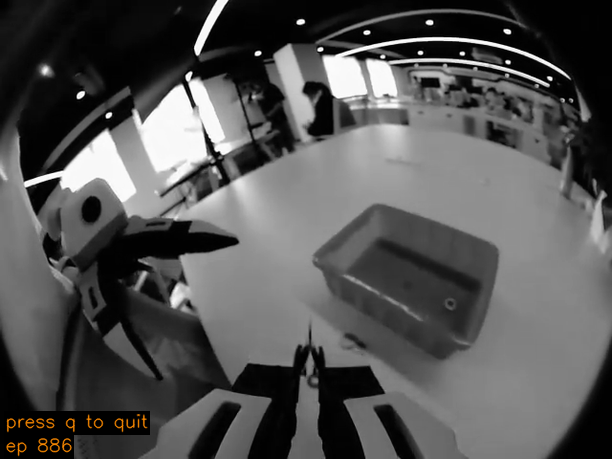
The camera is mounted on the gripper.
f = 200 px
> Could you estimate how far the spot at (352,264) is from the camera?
roughly 9.8 inches
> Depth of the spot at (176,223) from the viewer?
roughly 6.4 inches
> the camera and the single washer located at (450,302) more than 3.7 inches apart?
yes
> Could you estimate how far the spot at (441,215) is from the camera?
roughly 11.1 inches
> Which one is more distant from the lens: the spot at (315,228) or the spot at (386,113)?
the spot at (386,113)
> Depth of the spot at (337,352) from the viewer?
roughly 3.6 inches
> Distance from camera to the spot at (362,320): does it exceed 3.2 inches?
yes
